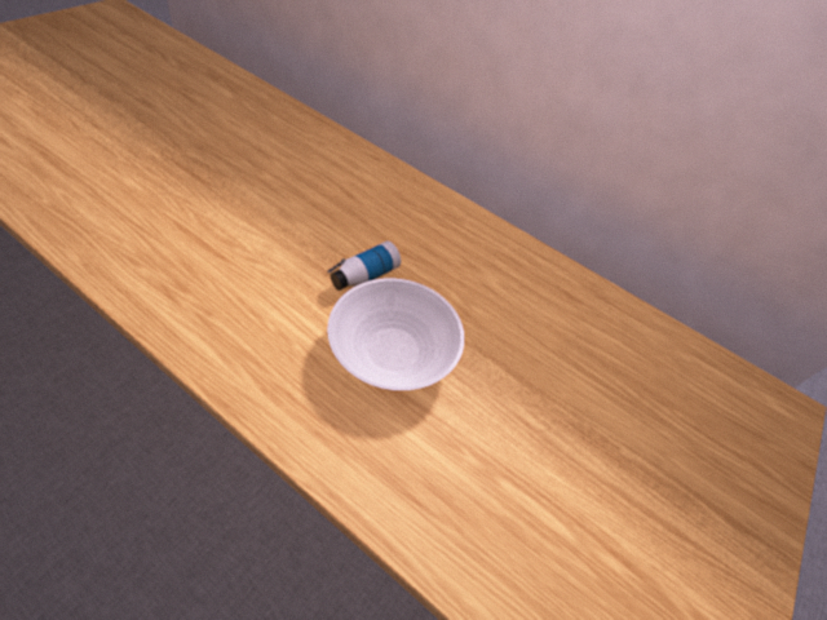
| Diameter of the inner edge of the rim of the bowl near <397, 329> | 17.6 centimeters |
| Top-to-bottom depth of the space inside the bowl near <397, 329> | 4.8 centimeters |
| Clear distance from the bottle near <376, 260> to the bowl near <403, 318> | 3.0 centimeters |
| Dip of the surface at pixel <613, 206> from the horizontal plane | 90 deg |
